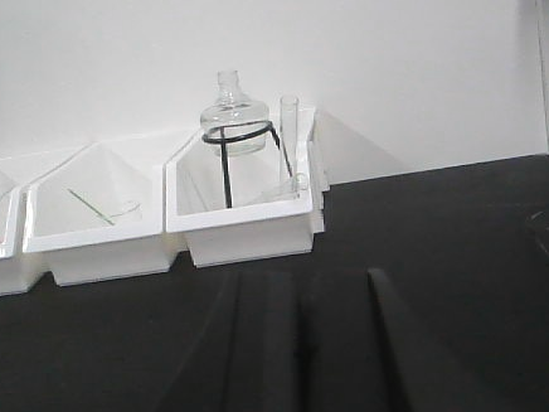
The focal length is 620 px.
Which is farther from the spot the photo was taken from, the spot at (x=256, y=178) or the spot at (x=421, y=267)? The spot at (x=256, y=178).
What distance is the spot at (x=110, y=72) from the camera at? I need it in metres. 0.833 meters.
In three-dimensional space, how far apart are the spot at (x=81, y=158) and the spot at (x=256, y=178)? I need it in metres. 0.229 meters.
Straight-line distance, the spot at (x=110, y=72) to the spot at (x=545, y=130)? I need it in metres. 0.581 meters.
Along the viewing direction, how far away is the spot at (x=545, y=130)? I need it in metres. 0.794 meters.
Can you tell me whether the spot at (x=81, y=158) or the spot at (x=372, y=251) is closer to the camera? The spot at (x=372, y=251).
If I'm looking through this camera, how far away is the spot at (x=69, y=308)? I need it in metres. 0.649 meters.
